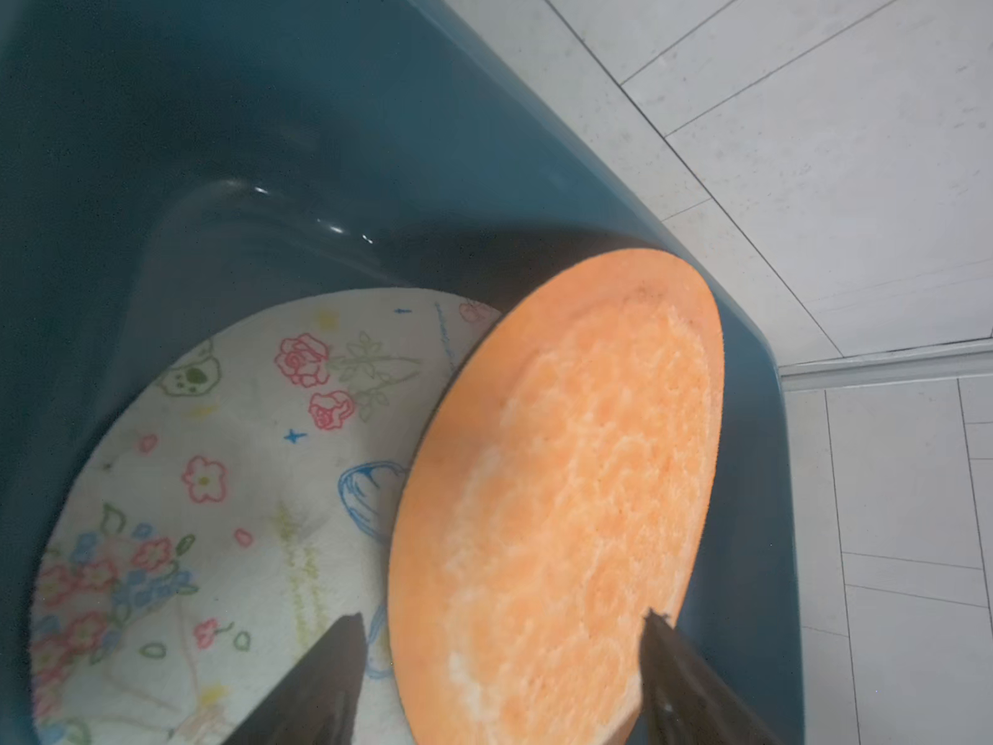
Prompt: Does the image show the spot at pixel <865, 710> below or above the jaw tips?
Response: below

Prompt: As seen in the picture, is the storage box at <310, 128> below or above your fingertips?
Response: above

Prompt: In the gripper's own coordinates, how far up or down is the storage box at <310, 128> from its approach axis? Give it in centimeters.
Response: up by 9.5 centimeters

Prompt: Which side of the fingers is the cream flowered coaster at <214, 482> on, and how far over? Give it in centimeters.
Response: left by 7.8 centimeters

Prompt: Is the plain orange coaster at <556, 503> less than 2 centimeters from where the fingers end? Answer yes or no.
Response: no

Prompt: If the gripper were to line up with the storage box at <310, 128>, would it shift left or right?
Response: left

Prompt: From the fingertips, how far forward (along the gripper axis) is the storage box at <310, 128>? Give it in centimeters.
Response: roughly 6.4 centimeters

